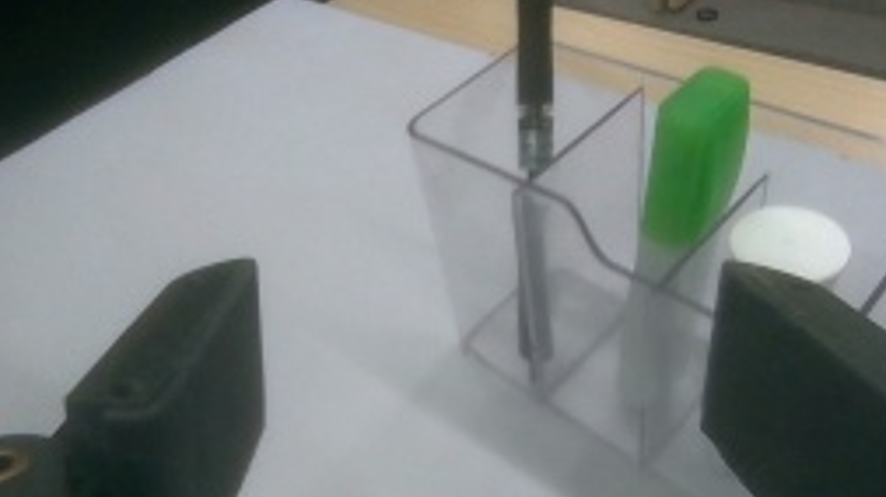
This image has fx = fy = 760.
true length of the green cap located at (702, 110): 5 cm
camera-to-green cap located at (702, 110) distance: 17 cm
